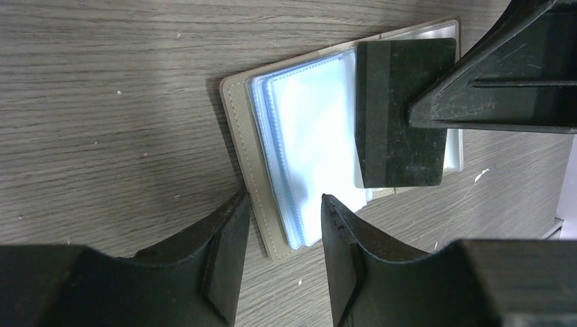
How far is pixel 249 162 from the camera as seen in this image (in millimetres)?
145

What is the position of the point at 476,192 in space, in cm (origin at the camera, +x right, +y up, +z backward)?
(19.3, -2.8, -29.9)

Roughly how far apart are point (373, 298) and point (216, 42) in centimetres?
11.6

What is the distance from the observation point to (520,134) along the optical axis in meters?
0.330

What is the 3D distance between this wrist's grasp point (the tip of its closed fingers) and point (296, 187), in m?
0.014

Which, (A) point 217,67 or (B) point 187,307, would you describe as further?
(A) point 217,67

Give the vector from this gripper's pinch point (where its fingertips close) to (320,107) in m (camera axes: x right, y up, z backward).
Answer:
(0.019, 0.048, -0.008)

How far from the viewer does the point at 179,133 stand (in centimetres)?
12.7

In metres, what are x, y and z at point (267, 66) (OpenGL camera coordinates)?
(-0.010, 0.048, -0.142)

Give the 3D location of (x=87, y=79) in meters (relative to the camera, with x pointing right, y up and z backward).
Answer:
(-0.073, 0.031, -0.106)

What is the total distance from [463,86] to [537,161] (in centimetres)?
32.0

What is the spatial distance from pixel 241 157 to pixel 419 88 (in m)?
0.106

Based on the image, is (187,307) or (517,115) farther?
(517,115)

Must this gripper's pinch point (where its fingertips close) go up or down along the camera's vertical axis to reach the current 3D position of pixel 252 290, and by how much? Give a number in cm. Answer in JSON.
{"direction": "down", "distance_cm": 5.4}

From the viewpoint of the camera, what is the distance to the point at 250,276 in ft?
0.540

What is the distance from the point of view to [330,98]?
160 millimetres

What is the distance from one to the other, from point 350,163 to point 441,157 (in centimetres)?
5.3

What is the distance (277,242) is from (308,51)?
0.105 m

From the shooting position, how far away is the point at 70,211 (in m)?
0.111

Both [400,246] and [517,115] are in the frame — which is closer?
[400,246]

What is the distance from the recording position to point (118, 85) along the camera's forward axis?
0.111 metres

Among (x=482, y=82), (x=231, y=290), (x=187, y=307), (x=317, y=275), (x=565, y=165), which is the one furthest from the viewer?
(x=565, y=165)

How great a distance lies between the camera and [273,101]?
141 mm

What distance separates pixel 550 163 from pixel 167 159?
1.658ft

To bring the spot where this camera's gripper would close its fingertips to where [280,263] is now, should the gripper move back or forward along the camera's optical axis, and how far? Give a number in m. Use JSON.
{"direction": "forward", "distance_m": 0.023}

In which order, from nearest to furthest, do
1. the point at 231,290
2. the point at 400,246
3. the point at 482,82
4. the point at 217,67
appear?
the point at 400,246 < the point at 231,290 < the point at 217,67 < the point at 482,82

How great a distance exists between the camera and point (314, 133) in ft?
0.520
